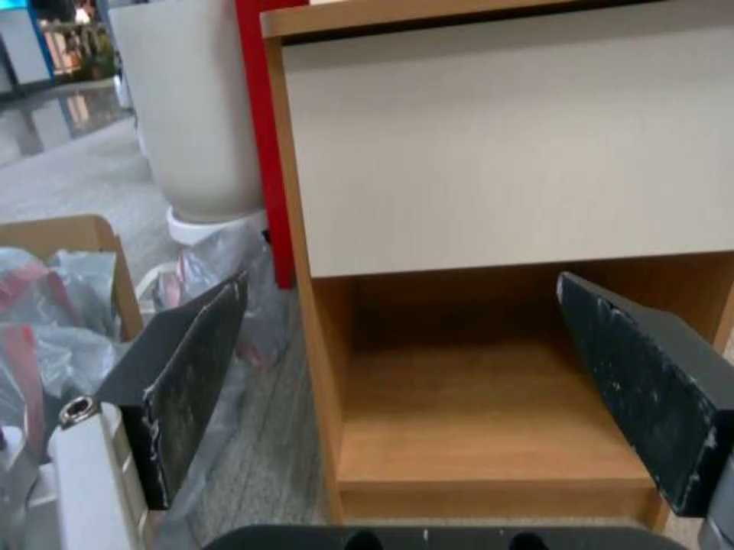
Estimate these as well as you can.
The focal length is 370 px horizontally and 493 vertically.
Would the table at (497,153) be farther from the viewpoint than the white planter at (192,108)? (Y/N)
N.

